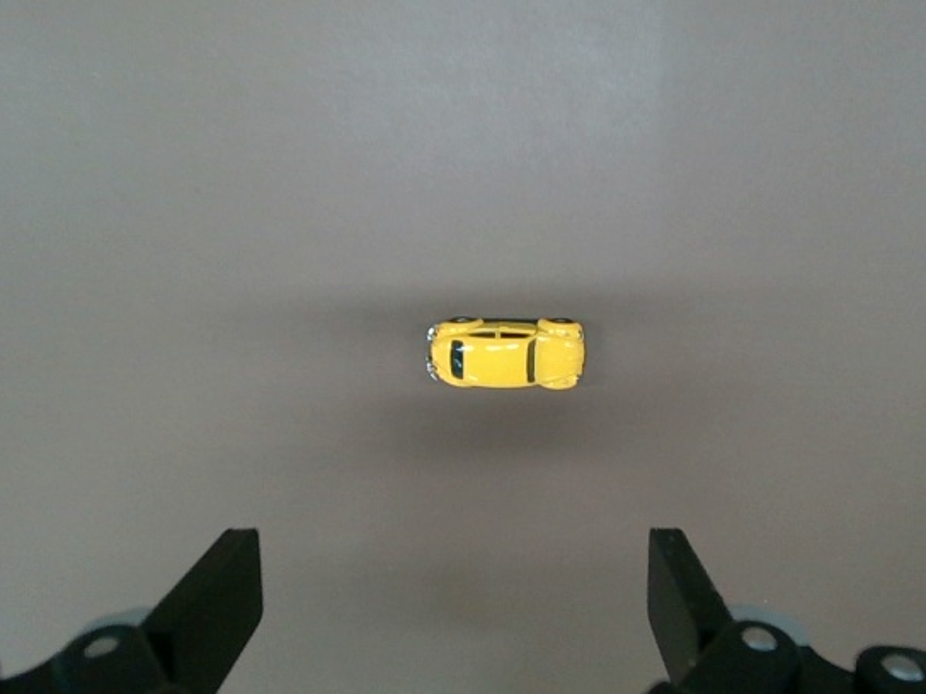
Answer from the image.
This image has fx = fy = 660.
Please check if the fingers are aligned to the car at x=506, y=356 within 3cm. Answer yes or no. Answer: Yes
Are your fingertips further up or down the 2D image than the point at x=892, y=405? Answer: The fingertips are further down in the 2D image.
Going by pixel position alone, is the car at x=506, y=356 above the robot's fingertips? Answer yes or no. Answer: Yes.
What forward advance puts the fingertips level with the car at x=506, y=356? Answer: It's 276mm.
